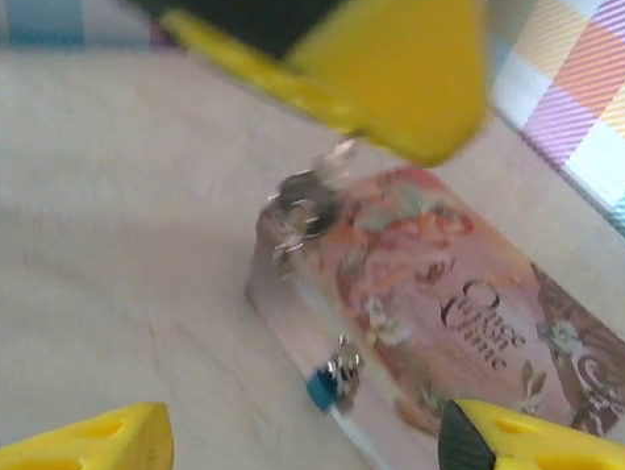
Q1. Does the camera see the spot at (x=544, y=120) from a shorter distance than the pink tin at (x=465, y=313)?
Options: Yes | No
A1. No

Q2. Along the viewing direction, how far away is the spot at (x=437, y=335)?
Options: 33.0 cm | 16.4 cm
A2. 33.0 cm

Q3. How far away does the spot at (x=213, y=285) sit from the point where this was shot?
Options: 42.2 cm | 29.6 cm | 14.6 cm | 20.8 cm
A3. 42.2 cm

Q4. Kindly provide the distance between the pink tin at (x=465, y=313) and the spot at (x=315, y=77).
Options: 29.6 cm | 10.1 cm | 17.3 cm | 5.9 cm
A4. 29.6 cm

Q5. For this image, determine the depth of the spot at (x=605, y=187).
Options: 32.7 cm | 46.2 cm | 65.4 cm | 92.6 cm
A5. 65.4 cm

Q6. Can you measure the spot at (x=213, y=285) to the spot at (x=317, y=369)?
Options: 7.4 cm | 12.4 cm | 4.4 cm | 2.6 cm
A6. 12.4 cm

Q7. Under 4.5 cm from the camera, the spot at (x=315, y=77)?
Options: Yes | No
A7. No

